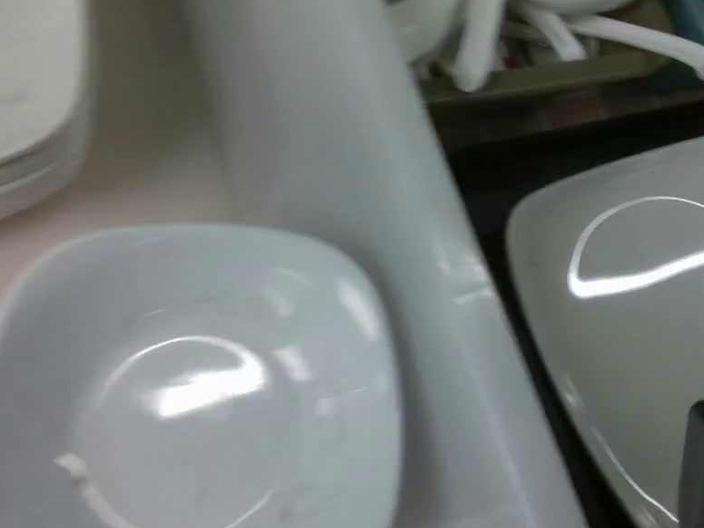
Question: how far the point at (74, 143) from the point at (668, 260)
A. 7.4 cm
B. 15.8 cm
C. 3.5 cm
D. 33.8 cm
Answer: D

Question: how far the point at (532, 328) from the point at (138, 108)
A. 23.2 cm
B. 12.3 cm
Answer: A

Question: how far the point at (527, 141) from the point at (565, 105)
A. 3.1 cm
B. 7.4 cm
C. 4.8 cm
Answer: C

